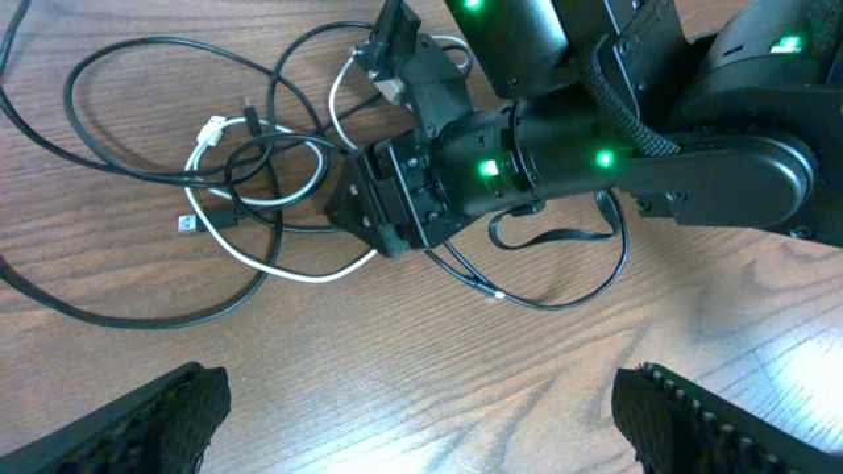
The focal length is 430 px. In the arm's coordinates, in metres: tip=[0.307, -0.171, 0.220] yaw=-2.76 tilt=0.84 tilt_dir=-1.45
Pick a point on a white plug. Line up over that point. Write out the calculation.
White plug: at (208, 136)
Spot straight below the gripper: (332, 389)
Error right in the picture ≈ -0.108 m
Error up in the picture ≈ 0.178 m
Picture right, in the arm's axes = (cos(yaw), sin(yaw)) = (cos(-2.76), sin(-2.76)) = (-0.928, -0.372)
Picture up, in the arm's axes = (-sin(yaw), cos(yaw)) = (0.372, -0.928)
Move = error right × picture right + error up × picture up = -0.108 × (-0.928, -0.372) + 0.178 × (0.372, -0.928) = (0.166, -0.125) m
New position = tip + move = (0.307, -0.171) + (0.166, -0.125) = (0.473, -0.296) m
Distance to move = √(0.166² + (-0.125)²) = 0.208 m
Lined up already (within 0.02 m)? 0.208 ≥ 0.02, so no
